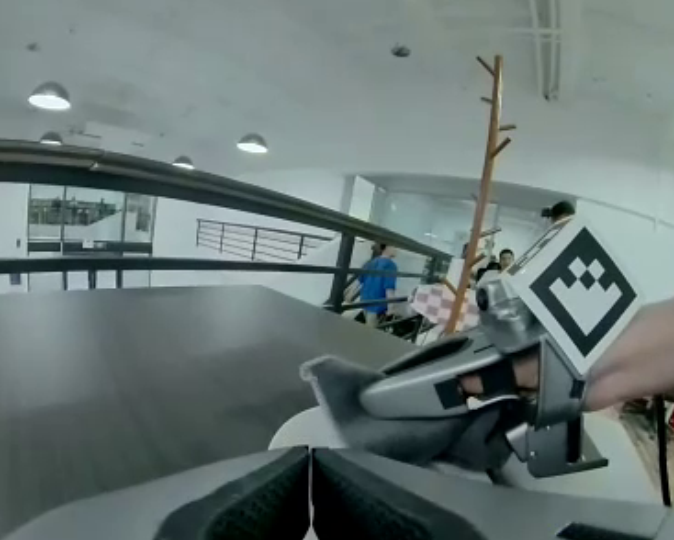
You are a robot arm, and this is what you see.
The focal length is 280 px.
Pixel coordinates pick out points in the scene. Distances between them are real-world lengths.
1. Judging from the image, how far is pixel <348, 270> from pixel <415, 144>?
around 11.8 ft
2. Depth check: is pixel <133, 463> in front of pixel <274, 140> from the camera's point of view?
yes
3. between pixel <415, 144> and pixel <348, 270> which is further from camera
pixel <415, 144>
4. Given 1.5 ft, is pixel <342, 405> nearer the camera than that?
yes
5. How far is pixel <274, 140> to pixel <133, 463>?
around 20.2 ft
